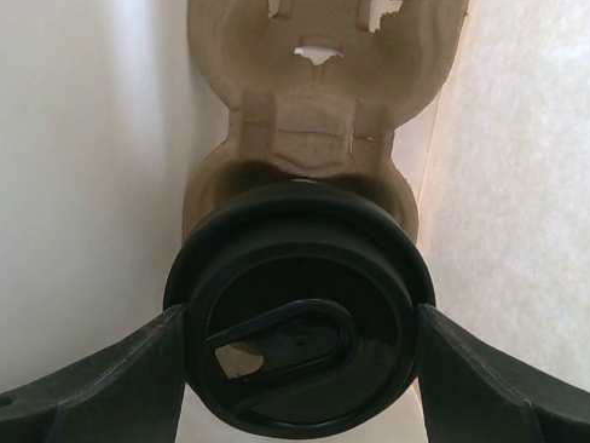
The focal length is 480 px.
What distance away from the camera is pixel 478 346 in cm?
10.3

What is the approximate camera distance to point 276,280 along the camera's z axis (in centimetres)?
13.7

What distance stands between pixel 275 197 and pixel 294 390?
59mm

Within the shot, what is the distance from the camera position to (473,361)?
0.095 m

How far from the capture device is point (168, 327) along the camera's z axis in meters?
0.121

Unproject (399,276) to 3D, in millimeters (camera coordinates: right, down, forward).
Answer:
(31, 16, 138)

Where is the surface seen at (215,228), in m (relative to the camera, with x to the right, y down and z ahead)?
(-0.023, 0.002, 0.140)

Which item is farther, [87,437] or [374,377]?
[374,377]

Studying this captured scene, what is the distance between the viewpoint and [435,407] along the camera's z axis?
0.385 feet

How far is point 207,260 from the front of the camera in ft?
0.460

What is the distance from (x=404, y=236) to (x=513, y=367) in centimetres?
5.8

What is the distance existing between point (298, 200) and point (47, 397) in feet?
0.270

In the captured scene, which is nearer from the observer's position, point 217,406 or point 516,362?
point 516,362

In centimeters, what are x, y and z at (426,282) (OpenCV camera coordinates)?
(4.0, 1.9, 14.4)

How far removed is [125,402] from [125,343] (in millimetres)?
19

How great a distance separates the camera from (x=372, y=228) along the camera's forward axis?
14.1cm

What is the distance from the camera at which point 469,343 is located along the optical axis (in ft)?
0.346

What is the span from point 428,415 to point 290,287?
5.2 cm

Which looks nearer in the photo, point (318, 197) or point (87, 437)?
point (87, 437)

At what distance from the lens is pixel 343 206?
13.9 cm
